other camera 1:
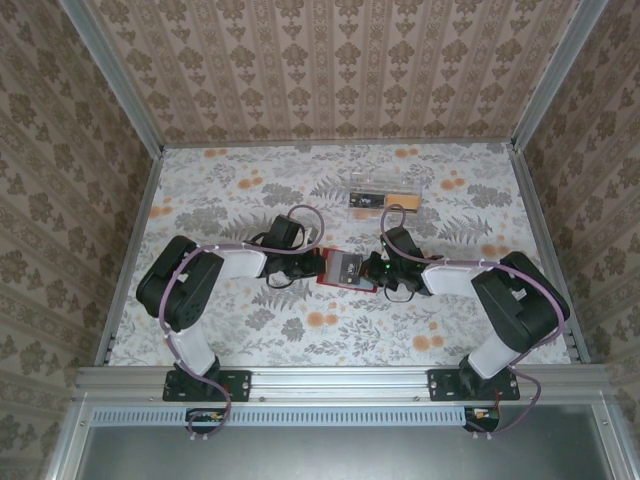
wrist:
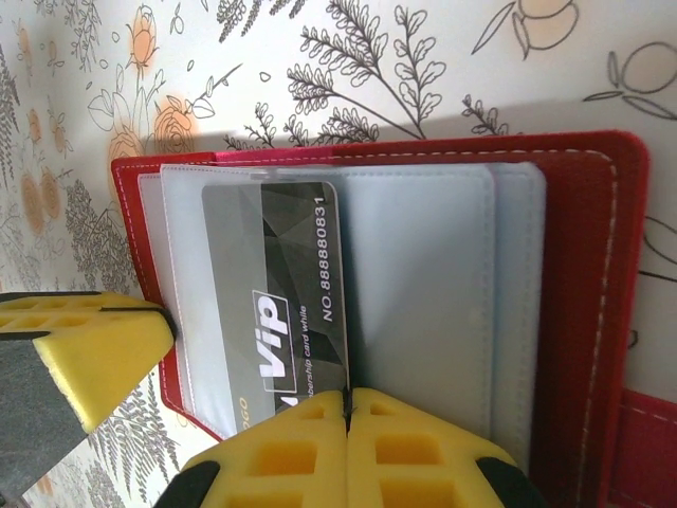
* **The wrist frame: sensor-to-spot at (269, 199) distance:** 0.095 metres
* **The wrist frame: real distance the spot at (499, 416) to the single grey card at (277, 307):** 0.055 metres
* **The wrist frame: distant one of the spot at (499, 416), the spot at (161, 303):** The spot at (161, 303)
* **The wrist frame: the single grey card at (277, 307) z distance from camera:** 0.102 metres
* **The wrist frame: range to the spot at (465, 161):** 0.076 metres
